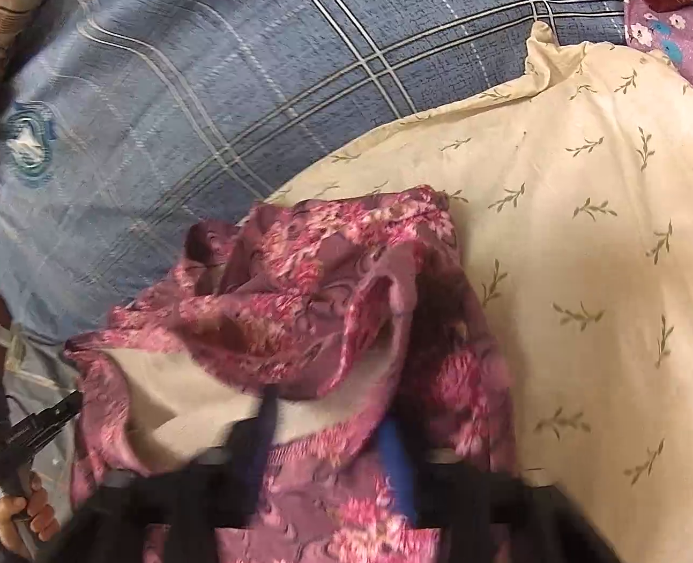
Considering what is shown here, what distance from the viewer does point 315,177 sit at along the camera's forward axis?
0.917 feet

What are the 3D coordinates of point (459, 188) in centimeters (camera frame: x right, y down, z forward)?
(7.1, -5.9, 19.3)

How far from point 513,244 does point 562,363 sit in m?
0.07

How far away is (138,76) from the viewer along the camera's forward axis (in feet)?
0.76

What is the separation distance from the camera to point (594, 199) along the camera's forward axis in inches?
5.37

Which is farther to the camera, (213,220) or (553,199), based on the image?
(213,220)

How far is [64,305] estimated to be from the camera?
0.44 metres

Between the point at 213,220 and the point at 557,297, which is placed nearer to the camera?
the point at 557,297

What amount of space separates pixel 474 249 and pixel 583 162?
0.09 m

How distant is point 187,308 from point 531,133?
283 millimetres

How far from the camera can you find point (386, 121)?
0.25 meters

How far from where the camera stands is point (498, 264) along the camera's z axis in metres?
0.16

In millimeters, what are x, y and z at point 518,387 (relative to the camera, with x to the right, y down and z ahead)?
(77, 45, 126)

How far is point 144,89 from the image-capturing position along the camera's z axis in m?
0.24

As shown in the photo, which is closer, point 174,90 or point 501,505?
point 501,505

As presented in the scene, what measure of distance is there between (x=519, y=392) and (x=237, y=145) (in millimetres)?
290

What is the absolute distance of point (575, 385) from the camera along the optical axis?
0.11 m
